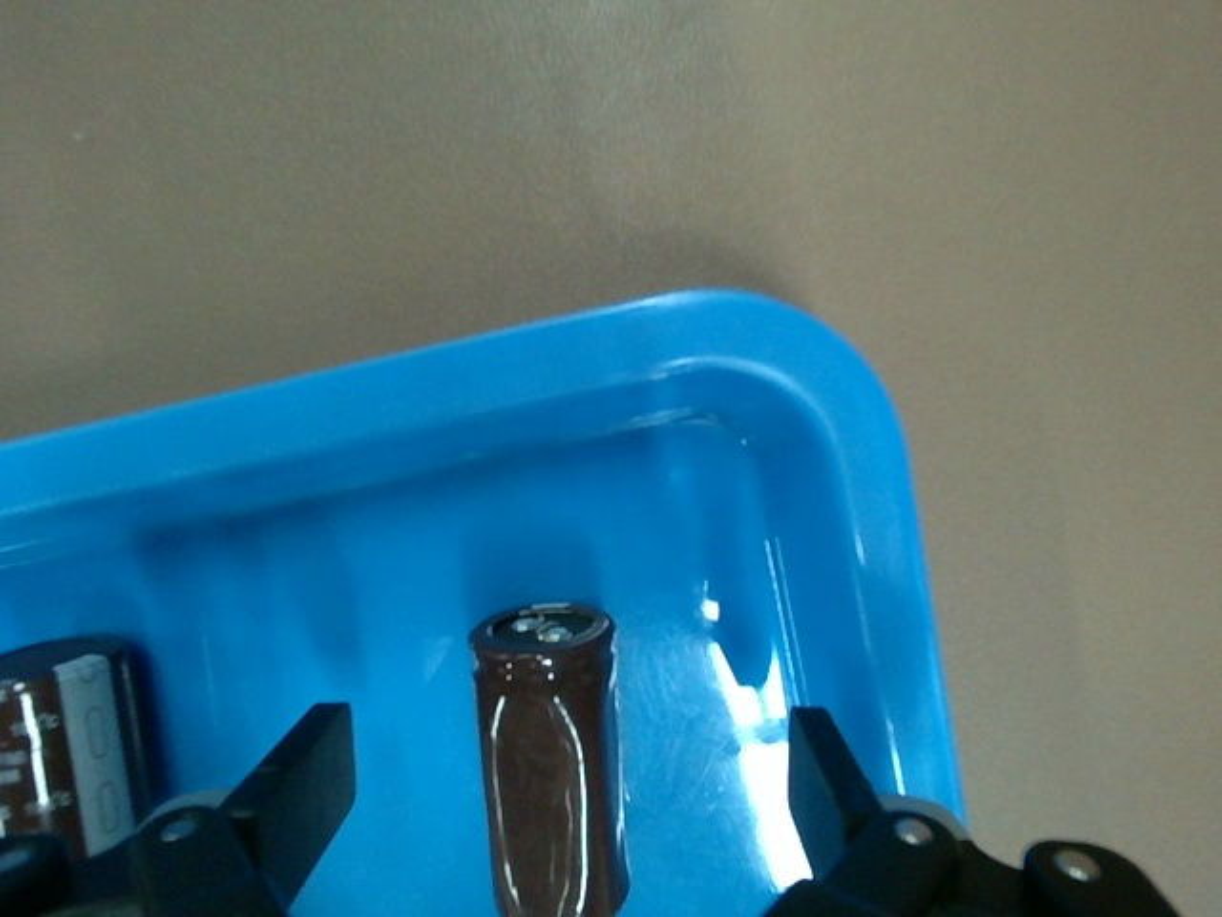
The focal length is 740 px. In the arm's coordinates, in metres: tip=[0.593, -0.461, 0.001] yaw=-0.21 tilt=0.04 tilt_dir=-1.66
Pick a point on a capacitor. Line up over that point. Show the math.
Capacitor: pixel (548, 753)
Spot straight below the gripper: (570, 746)
Error right in the image ≈ -0.002 m
Error up in the image ≈ 0.011 m
Image right, in the arm's axes = (cos(yaw), sin(yaw)) = (cos(-0.21), sin(-0.21)) = (0.978, -0.208)
Image up, in the arm's axes = (-sin(yaw), cos(yaw)) = (0.208, 0.978)
Move = error right × image right + error up × image up = -0.002 × (0.978, -0.208) + 0.011 × (0.208, 0.978) = (0.000, 0.011) m
New position = tip + move = (0.593, -0.461) + (0.000, 0.011) = (0.593, -0.450) m
Distance to move = √(0.000² + 0.011²) = 0.011 m
Lined up before the move (within 0.02 m)? 0.011 < 0.02, so yes
